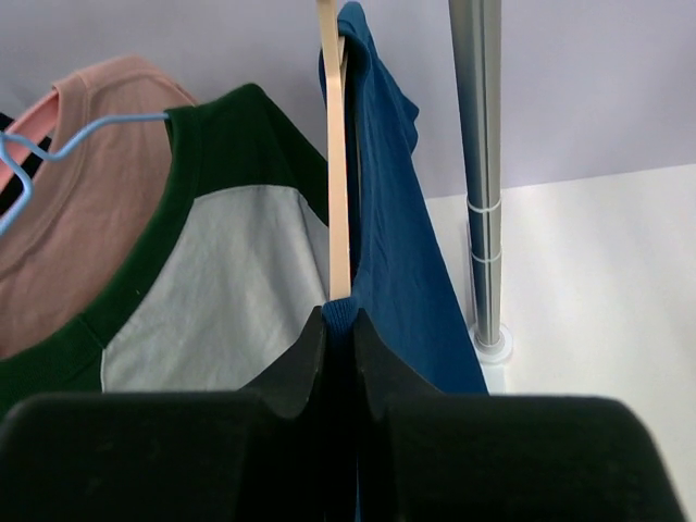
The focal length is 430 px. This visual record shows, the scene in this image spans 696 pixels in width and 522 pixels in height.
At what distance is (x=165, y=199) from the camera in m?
0.288

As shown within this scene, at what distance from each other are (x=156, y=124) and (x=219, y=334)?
203 millimetres

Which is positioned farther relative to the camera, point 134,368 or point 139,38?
point 139,38

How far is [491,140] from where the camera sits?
219 millimetres

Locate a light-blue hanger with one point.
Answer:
[65, 147]

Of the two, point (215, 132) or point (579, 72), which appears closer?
point (215, 132)

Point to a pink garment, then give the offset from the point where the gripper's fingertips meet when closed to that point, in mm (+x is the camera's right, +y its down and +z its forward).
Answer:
(87, 185), offset (-187, -77, 154)

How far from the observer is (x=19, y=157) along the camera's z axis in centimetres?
25.5

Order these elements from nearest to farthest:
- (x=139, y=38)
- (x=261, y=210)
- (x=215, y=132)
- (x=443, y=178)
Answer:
(x=215, y=132)
(x=261, y=210)
(x=139, y=38)
(x=443, y=178)

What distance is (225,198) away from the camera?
337 mm

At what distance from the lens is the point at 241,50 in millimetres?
452

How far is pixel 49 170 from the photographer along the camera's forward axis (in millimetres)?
272

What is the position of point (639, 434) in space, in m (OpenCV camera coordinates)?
(0.023, 0.013, 0.033)

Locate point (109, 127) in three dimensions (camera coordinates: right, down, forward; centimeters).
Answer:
(-18.8, -10.7, 32.8)

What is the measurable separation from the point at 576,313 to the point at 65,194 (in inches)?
21.81

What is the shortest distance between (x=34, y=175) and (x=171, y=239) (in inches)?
3.51

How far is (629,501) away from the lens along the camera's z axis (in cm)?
3.0

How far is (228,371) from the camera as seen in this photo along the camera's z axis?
34.5 centimetres

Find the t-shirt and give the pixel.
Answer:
(402,250)

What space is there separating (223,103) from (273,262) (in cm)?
14.2
